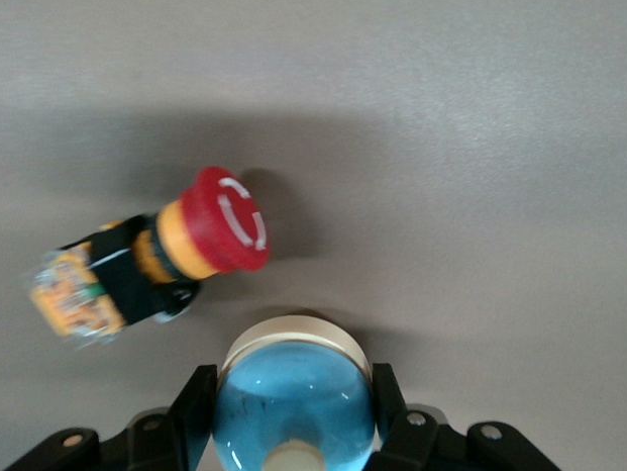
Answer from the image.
Q1. Checking: how far is the surface at (585, 78) from my camera right now in inches? No need to be exact. Format: JSON
A1. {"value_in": 5}

Q2. How far does the surface at (419, 200) lie from the point of view of this shot in inches? No need to be exact. Format: JSON
A2. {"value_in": 6}

Q3. The surface at (459, 431): less than 20 inches from camera? Format: JSON
A3. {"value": true}

Q4. How far does the surface at (363, 32) lie from the point of view of this shot in inches? No need to be exact. Format: JSON
A4. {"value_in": 5}

